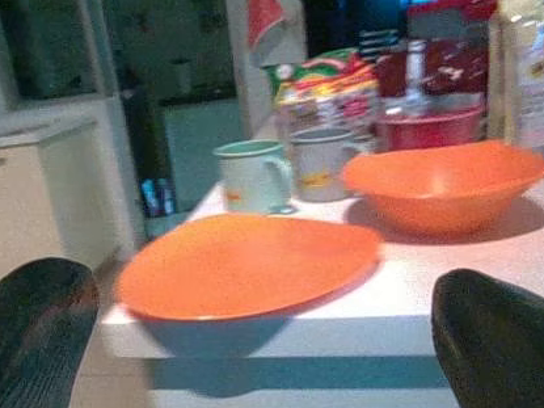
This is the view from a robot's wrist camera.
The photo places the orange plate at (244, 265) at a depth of 0.47 m.
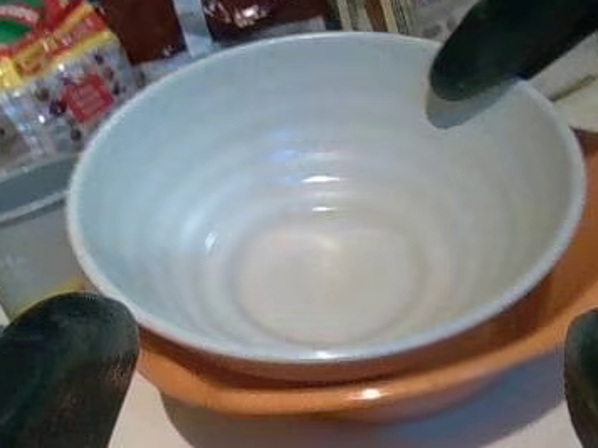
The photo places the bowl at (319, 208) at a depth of 0.28 m.
